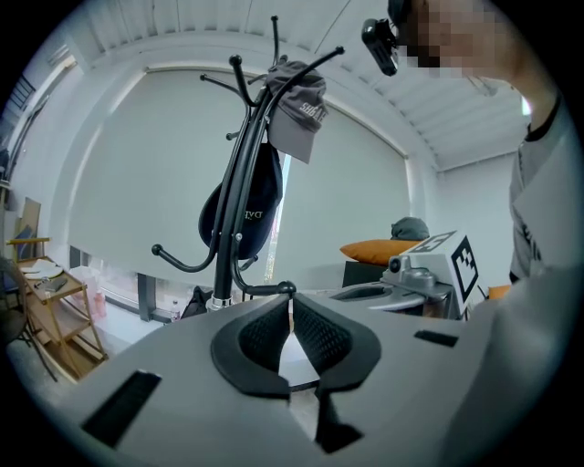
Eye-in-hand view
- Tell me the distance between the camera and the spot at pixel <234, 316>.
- About 0.070 meters.
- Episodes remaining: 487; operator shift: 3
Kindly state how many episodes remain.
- There are 487 episodes remaining.
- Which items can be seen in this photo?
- A black coat rack, a grey cap, a dark cap, a wooden stand, an orange cushion-like object, a white object with square markers, gripper jaws and part of a person are visible.
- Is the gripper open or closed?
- Closed, or very nearly so.
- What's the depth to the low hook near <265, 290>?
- About 0.156 meters.
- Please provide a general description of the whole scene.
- The photo shows a bright indoor space with pale walls and covered windows, seen through a wide-angle lens. A black coat rack holding caps stands behind the gripper, with a wooden shelved stand to the left. A person is partly visible on the right, near a white object bearing black-and-white square markers.
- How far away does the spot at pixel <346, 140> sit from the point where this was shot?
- About 1.212 meters.
